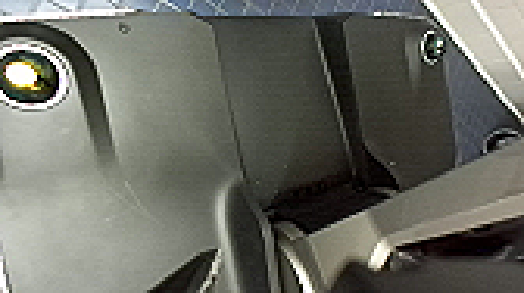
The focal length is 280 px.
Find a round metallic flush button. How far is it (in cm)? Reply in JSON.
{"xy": [32, 73], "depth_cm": 22.1}
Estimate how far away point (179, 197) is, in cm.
29.2
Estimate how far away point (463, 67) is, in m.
1.034
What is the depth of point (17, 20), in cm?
23.2
